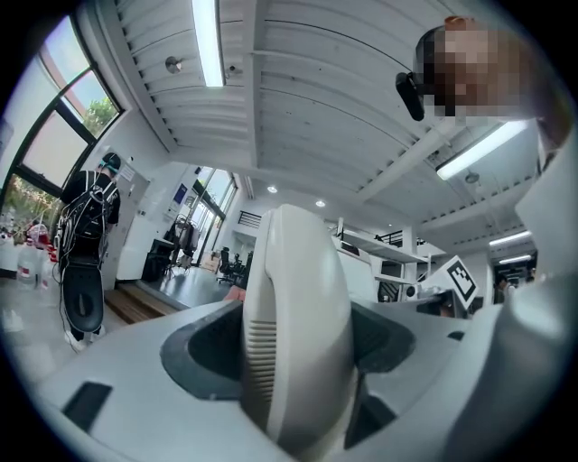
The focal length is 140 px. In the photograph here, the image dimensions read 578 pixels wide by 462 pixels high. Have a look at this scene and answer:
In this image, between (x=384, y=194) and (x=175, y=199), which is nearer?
(x=384, y=194)

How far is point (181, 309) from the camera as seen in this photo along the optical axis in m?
1.533

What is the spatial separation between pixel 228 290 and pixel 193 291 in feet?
3.710

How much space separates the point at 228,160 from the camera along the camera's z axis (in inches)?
82.08

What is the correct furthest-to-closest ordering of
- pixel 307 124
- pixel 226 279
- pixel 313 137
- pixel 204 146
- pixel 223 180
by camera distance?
pixel 223 180 → pixel 226 279 → pixel 204 146 → pixel 313 137 → pixel 307 124

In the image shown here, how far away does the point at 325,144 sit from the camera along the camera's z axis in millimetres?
1616

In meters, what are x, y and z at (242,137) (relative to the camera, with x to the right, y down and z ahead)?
(-0.735, -1.427, 1.781)

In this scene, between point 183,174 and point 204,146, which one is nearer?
point 204,146

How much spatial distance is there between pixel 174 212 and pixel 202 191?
161.5 cm

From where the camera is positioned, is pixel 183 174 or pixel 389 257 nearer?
pixel 389 257

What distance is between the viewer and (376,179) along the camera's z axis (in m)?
1.848

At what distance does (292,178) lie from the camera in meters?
2.188

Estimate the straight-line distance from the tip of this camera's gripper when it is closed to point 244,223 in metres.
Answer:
8.037

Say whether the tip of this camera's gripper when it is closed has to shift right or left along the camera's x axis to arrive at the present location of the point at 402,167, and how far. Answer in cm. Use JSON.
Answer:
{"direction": "right", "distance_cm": 140.4}

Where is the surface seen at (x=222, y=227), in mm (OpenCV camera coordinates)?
(-3430, -134, 6449)

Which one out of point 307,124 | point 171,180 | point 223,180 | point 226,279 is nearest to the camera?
point 307,124

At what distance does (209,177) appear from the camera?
422.8 cm

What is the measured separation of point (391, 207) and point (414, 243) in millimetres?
918

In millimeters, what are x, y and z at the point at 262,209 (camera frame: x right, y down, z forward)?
(-1697, -1253, 8037)

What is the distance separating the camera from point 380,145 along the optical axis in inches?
52.91

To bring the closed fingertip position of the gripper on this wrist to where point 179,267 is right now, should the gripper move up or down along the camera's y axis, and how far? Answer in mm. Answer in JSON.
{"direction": "down", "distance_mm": 1033}

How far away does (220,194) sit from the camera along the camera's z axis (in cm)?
555.8

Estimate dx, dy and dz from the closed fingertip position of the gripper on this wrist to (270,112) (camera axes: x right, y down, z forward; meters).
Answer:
(-0.249, -1.481, 1.213)

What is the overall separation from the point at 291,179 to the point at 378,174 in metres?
1.400

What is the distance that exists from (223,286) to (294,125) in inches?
167.74

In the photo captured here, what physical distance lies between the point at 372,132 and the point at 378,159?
0.444 meters

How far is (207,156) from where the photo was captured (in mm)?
2067
